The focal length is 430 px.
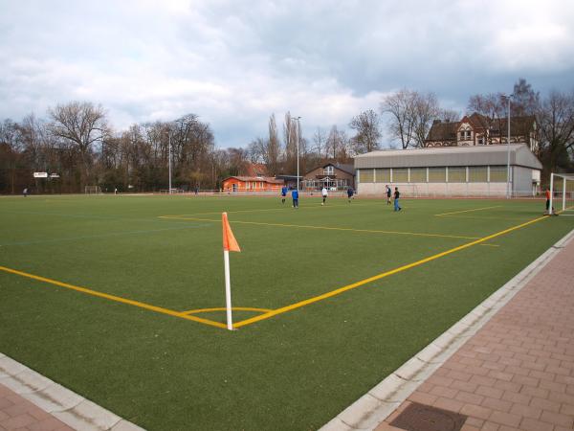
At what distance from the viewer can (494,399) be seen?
12.5 feet

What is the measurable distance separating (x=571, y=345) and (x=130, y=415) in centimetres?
490

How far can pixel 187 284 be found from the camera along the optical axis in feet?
27.2

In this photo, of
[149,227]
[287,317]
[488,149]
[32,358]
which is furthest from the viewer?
[488,149]

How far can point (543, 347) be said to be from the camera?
16.6 ft

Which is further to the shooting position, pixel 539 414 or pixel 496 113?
pixel 496 113

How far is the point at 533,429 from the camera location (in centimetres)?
335

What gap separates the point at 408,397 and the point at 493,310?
10.6ft

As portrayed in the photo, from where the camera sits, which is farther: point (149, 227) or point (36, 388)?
point (149, 227)

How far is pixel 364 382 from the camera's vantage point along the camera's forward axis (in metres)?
4.14

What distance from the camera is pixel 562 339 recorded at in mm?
5312

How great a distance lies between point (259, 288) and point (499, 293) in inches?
164

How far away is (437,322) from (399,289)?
1826 millimetres

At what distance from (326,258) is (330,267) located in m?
1.28

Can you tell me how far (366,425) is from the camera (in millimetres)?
3445

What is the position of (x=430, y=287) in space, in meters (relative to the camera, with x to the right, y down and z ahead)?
(2.61, 1.31, 7.89)

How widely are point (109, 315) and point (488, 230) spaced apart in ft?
51.1

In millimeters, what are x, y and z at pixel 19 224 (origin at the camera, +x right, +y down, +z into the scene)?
(-12990, 442, 21125)

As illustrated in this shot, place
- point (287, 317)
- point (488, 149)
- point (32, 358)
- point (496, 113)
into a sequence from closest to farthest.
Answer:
point (32, 358) < point (287, 317) < point (488, 149) < point (496, 113)

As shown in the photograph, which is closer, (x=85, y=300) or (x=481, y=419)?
(x=481, y=419)

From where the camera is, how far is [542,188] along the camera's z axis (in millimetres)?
70938

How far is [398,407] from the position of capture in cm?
370

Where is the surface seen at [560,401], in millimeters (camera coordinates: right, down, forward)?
(2382, 1623, 3793)
